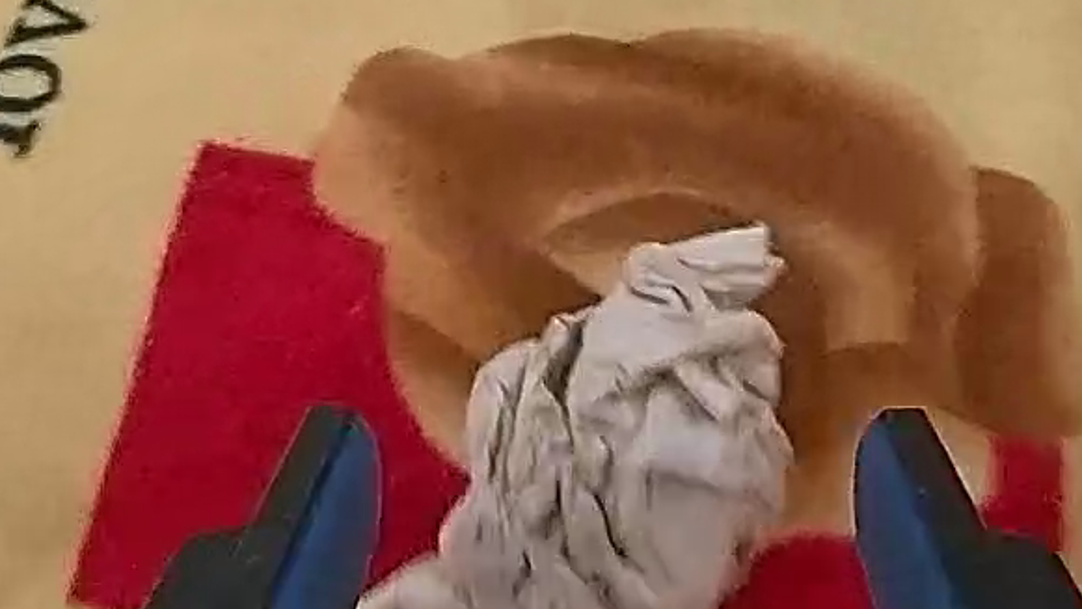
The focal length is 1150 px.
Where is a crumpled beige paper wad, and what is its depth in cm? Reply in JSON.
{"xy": [613, 492], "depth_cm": 14.6}
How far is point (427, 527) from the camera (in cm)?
16.9
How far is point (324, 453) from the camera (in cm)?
10.7
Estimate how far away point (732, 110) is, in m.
0.220
